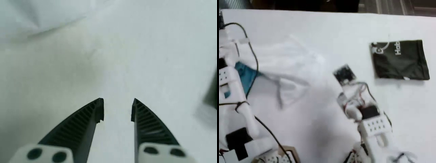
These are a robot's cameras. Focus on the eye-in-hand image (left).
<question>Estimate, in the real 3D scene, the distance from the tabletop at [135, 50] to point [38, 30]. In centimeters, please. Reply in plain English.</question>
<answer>They're about 12.6 cm apart.</answer>
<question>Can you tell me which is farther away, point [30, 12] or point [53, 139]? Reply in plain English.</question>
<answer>Point [30, 12].</answer>
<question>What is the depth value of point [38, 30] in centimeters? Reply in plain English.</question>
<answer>Close to 19.1 cm.</answer>
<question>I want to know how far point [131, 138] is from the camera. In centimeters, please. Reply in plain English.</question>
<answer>18.7 cm, roughly.</answer>
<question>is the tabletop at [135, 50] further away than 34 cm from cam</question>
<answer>No.</answer>
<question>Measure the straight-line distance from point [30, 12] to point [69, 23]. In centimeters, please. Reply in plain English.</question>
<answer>5.0 cm</answer>
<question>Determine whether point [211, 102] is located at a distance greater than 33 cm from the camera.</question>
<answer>No.</answer>
